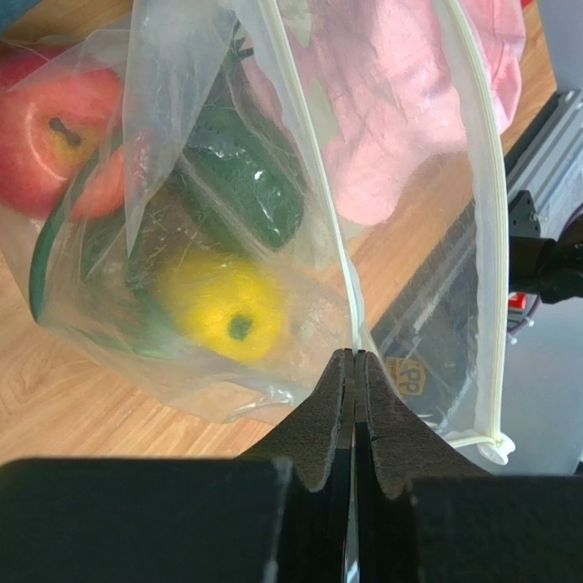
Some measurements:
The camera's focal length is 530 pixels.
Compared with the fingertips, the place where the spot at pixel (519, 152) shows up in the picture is higher.
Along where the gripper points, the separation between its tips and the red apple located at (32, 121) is 0.110 m.
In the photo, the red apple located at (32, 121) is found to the left of the gripper.
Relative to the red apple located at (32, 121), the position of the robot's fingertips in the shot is lower.
